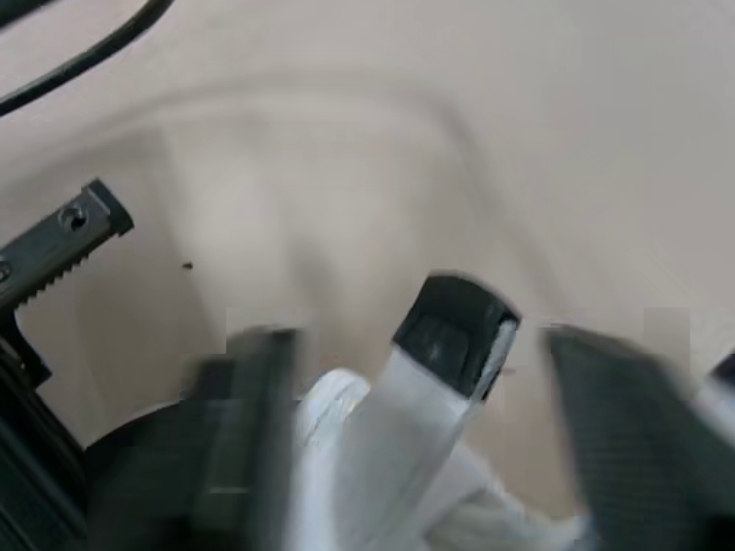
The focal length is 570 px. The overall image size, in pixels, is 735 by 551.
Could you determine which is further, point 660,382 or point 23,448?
point 23,448

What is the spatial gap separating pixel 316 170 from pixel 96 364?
0.317ft

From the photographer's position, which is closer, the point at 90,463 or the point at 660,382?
the point at 660,382

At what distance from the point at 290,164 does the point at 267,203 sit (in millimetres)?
17

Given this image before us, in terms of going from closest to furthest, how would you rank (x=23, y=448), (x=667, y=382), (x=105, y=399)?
(x=667, y=382), (x=23, y=448), (x=105, y=399)

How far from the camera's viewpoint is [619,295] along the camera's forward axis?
0.537 ft

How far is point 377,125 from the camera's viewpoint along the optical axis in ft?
0.66

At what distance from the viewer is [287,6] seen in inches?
9.11

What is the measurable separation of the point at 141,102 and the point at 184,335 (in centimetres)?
10.0

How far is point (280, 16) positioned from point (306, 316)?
130 mm

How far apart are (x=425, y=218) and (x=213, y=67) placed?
0.357 ft

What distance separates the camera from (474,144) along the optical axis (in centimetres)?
19.1

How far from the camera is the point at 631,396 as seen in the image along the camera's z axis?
0.08 meters

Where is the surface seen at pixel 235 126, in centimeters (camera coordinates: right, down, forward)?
(-4.9, -5.5, 21.1)

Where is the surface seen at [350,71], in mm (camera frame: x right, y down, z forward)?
(-7, -76, 213)

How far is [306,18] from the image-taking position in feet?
0.75

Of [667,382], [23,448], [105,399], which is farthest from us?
[105,399]

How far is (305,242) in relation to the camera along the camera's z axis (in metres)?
0.19

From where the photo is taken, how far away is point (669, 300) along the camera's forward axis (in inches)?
6.42

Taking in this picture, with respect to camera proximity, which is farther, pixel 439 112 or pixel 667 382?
pixel 439 112

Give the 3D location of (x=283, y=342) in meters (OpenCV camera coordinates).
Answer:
(-0.014, 0.011, 0.095)

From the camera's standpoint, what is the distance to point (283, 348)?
0.09 m

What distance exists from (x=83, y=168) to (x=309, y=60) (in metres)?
0.10
